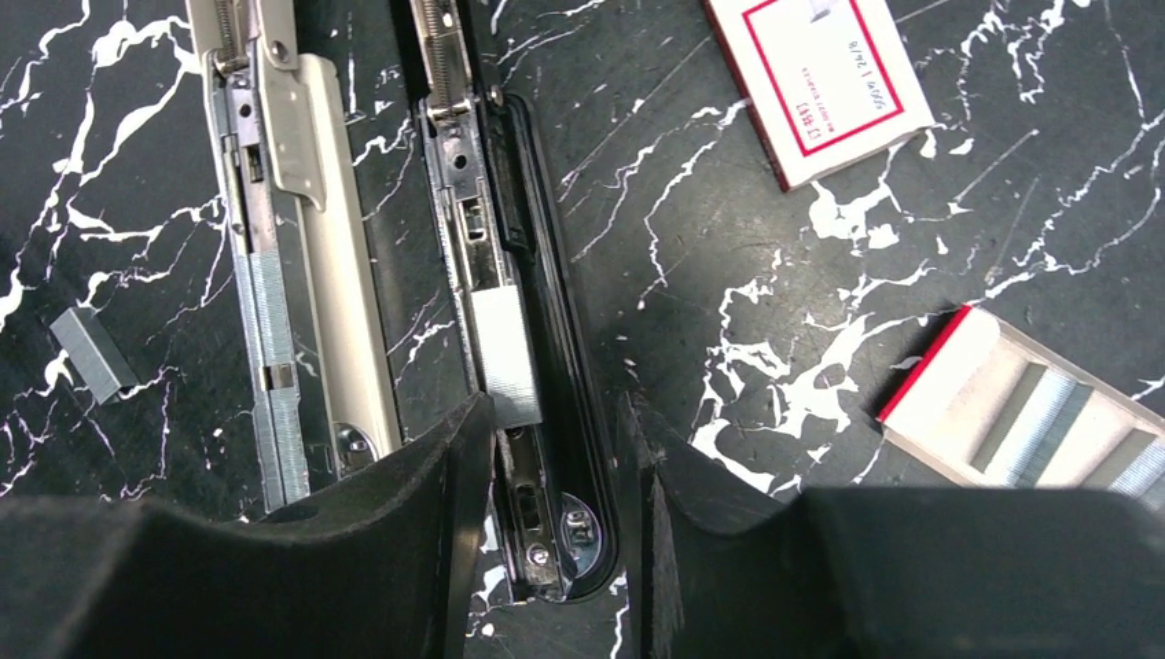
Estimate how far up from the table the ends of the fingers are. 3.7 cm.
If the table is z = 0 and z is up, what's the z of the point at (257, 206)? 2.7 cm.
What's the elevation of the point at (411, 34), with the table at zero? 2.7 cm.
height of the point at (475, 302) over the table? 3.3 cm.
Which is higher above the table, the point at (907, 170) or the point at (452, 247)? The point at (452, 247).
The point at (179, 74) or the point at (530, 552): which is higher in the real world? The point at (530, 552).
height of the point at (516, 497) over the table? 2.7 cm.
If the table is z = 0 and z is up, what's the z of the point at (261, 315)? 3.1 cm.
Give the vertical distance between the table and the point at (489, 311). 3.2 cm.
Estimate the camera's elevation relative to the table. 18.0 cm.
